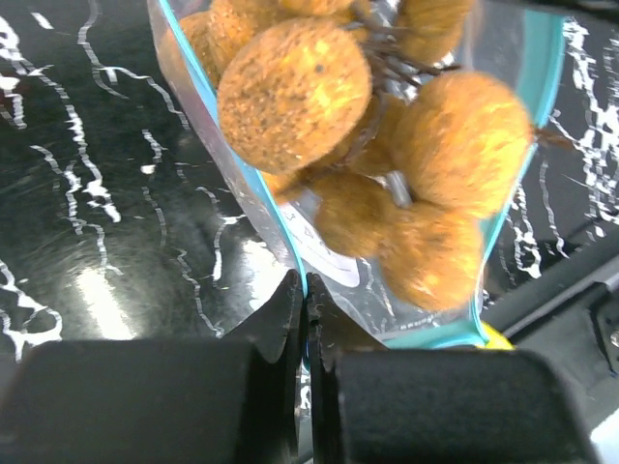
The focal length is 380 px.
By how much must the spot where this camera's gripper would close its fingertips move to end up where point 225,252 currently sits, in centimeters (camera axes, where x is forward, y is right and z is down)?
(9.2, -5.2, -0.8)

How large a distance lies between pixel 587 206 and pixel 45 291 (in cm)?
42.4

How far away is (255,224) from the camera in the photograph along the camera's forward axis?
246 mm

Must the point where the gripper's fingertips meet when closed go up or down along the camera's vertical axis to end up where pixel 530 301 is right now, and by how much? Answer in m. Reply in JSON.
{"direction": "down", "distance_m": 0.037}

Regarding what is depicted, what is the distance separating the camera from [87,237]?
0.711 ft

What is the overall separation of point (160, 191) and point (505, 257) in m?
0.270

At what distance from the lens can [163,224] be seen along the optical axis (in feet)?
0.752

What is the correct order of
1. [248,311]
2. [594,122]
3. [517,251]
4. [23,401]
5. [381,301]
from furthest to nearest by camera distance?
[594,122] > [517,251] > [381,301] > [248,311] > [23,401]

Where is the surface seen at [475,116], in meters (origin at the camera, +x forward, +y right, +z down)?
(0.095, 0.042, -0.030)

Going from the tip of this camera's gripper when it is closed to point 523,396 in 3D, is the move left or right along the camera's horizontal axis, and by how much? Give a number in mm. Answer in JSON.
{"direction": "right", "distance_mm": 21}

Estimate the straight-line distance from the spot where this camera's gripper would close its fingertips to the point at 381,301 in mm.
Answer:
135

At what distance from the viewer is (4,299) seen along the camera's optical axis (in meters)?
0.205

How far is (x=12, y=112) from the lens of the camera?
20.3 cm

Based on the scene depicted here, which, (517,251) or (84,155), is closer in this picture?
(84,155)

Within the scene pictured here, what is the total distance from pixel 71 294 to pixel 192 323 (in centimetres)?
7.1

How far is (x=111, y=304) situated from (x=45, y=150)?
0.094 metres

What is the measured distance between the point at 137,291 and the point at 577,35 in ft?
1.345

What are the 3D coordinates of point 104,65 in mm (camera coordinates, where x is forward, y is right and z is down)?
(216, -119, -99)

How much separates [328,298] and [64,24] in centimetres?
22.0

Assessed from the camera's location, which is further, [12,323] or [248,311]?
[12,323]

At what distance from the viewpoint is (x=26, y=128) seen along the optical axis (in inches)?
8.10

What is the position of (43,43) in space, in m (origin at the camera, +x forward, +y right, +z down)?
(0.207, -0.148, -0.106)

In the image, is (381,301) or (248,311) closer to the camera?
(248,311)

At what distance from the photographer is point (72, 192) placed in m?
0.213

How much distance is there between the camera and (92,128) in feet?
0.707

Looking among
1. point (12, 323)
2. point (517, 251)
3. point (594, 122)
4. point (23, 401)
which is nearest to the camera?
point (23, 401)

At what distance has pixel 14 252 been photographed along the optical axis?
0.206 meters
